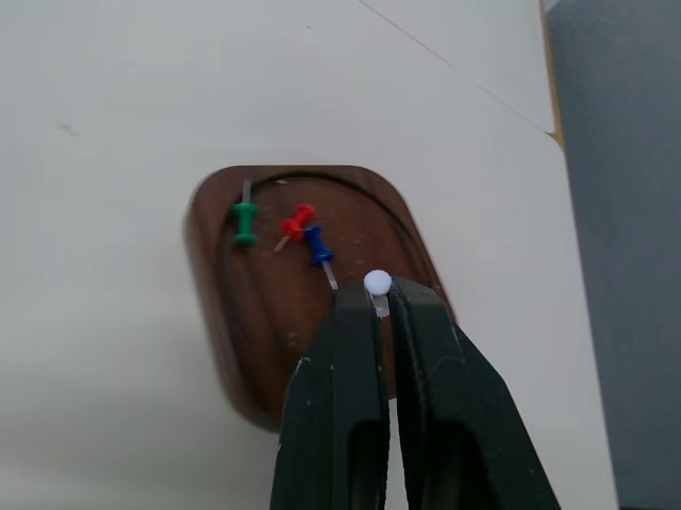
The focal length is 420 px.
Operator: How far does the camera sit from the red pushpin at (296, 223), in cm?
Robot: The depth is 15.7 centimetres.
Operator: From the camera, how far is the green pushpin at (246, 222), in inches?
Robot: About 5.8 inches.
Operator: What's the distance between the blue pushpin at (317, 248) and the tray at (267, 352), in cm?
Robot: 4.5 centimetres or so.
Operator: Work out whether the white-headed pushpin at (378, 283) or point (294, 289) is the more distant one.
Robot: My answer is point (294, 289).
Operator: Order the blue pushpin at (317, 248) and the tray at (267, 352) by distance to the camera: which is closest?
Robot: the tray
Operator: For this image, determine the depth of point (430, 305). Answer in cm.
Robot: It's 7.7 centimetres away.
